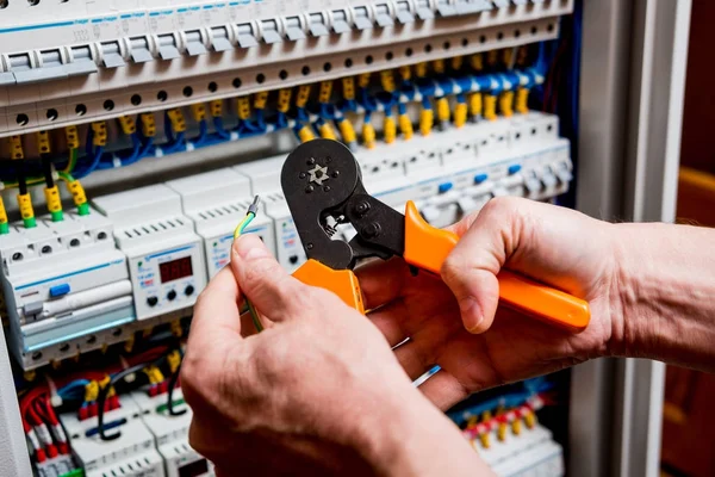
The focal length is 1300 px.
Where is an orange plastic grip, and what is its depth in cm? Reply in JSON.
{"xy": [511, 285], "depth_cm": 66.1}
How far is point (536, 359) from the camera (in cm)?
73.2
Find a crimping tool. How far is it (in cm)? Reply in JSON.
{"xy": [386, 235], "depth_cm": 66.7}
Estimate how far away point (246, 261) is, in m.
0.638
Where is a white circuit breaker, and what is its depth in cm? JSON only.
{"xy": [157, 248], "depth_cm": 76.7}
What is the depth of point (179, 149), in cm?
83.2
